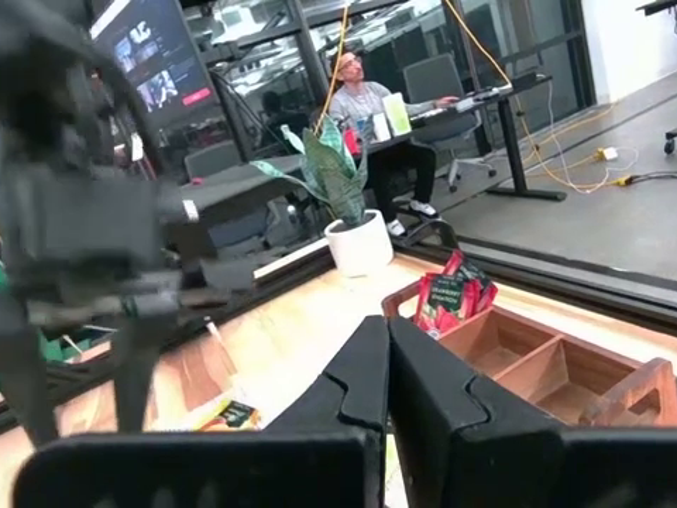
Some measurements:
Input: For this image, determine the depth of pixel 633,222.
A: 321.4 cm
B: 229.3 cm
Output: B
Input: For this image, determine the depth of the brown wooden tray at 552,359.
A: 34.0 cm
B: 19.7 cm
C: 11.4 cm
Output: A
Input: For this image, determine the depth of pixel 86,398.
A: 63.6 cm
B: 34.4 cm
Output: A
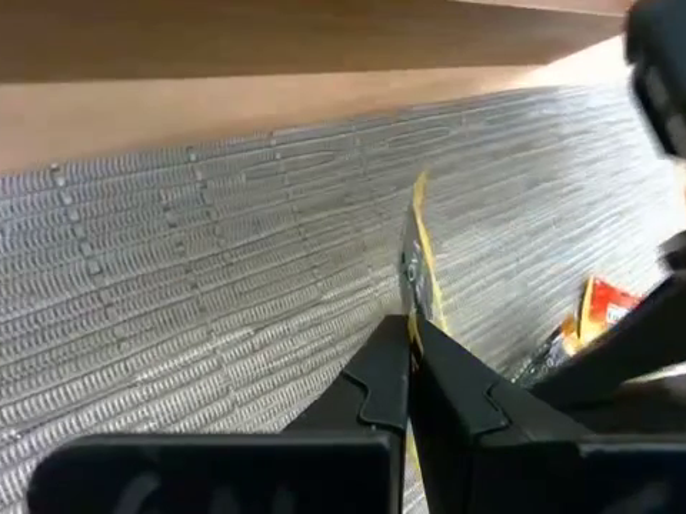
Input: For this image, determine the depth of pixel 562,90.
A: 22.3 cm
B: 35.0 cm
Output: A
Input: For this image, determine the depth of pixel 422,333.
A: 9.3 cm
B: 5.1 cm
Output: A
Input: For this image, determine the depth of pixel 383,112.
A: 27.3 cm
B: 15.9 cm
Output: B
